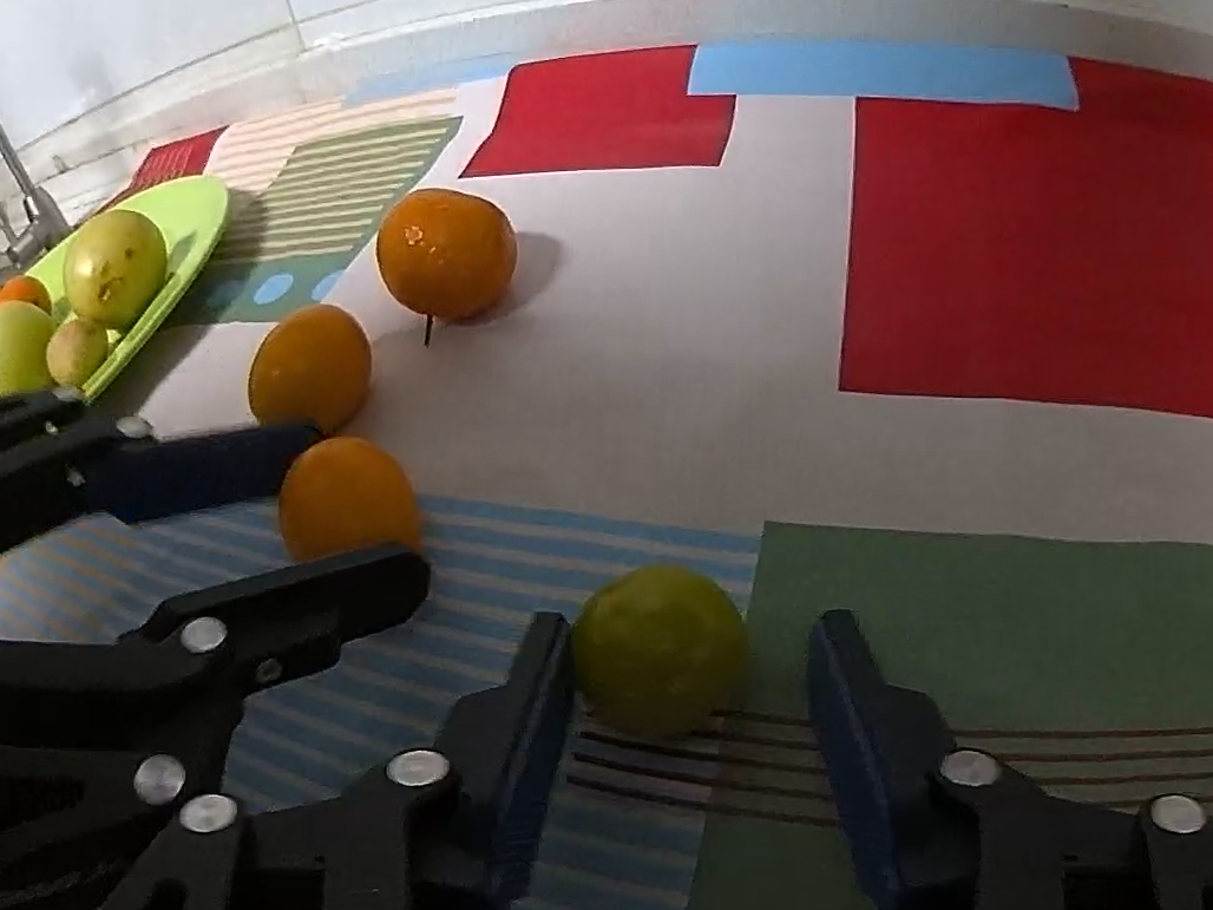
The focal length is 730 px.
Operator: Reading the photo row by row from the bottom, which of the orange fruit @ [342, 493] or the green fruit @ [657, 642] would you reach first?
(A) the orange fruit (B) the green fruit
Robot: B
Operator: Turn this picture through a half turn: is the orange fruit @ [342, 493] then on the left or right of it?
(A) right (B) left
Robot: A
